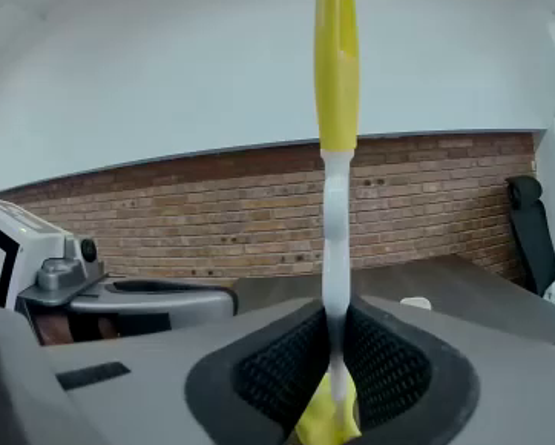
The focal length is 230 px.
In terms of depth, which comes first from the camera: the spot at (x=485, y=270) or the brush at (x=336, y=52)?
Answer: The brush at (x=336, y=52).
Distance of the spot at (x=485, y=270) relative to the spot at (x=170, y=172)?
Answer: About 66.7 in.
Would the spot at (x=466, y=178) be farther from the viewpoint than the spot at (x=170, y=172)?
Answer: No.
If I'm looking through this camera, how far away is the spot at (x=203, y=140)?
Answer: About 43.5 in.
